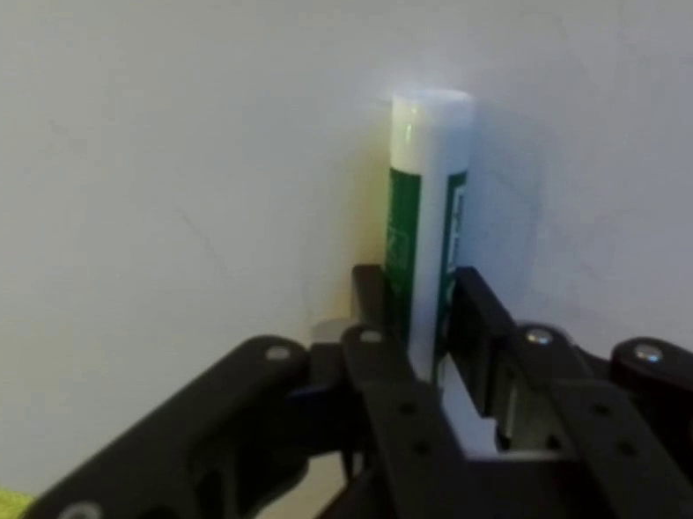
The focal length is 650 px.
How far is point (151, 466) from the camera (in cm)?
9.0
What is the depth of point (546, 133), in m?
0.157
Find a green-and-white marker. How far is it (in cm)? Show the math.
Location: (433, 112)
Edge pixels: (387, 233), (459, 237)
Apparent size = √((459 - 387)² + (237 - 233)²) = 72 px
Real size ≈ 1.7 cm
Distance = focal length · real size / apparent size = 650 · 1.7 / 72 = 15.3 cm
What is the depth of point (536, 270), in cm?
16.9
